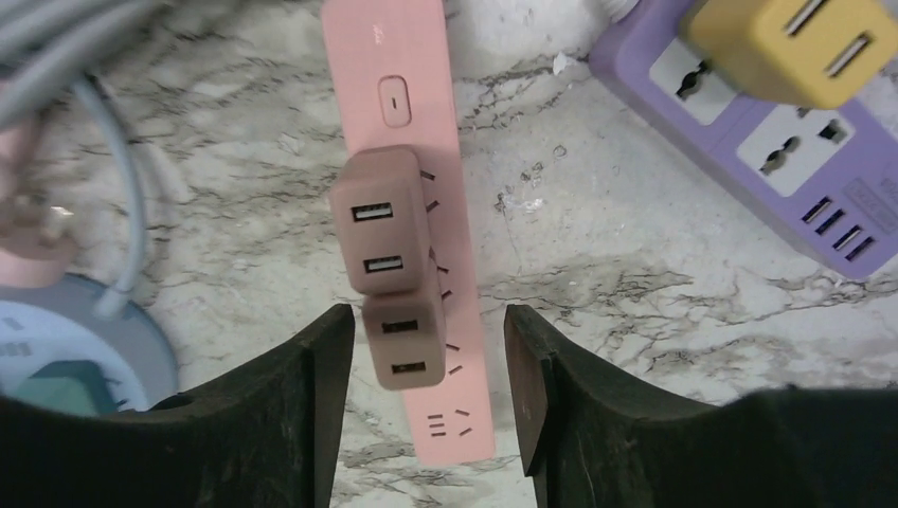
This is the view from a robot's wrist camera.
<question>Quick one: is the long pink power strip at 394,65 right or left of the gripper in the frame?</question>
<answer>left</answer>
<question>fingertips short of the yellow adapter at 790,42 after moving the gripper 0.08 m forward? Yes or no?</question>
<answer>no</answer>
<question>Seen in the photo, is the yellow adapter at 790,42 positioned left or right of the long pink power strip at 394,65?</question>
<answer>right</answer>
<question>Which way across the photo must the long pink power strip at 394,65 be dragged so that it reaches the purple strip at 759,114? Answer right or left.</question>
<answer>right</answer>
